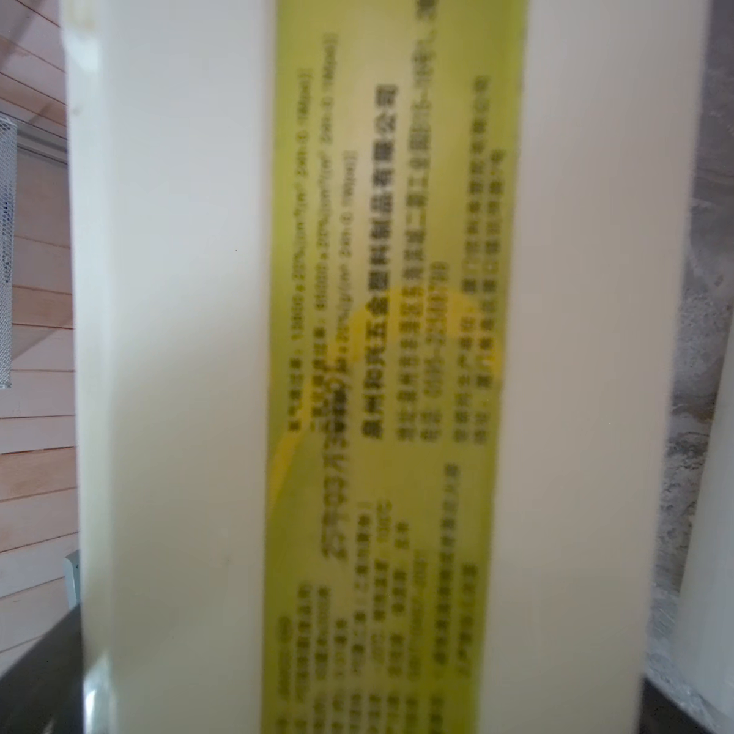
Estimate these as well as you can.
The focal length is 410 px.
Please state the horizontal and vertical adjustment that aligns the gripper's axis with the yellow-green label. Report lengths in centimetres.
1 cm to the right; 9 cm up

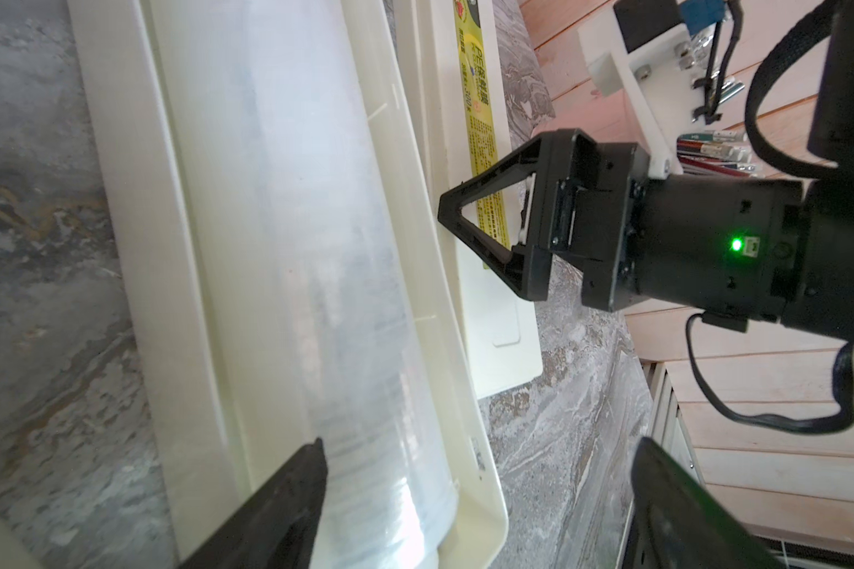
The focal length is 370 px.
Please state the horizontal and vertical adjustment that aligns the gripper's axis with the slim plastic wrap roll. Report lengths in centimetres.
4 cm to the left; 2 cm up

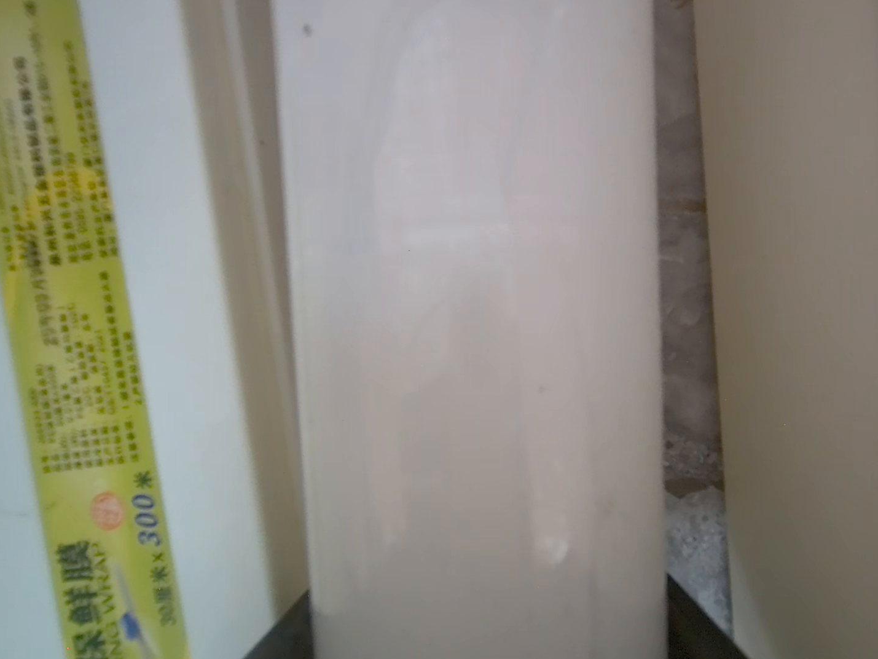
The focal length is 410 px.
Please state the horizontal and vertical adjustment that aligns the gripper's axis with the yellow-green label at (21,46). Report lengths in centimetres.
9 cm to the left; 10 cm up

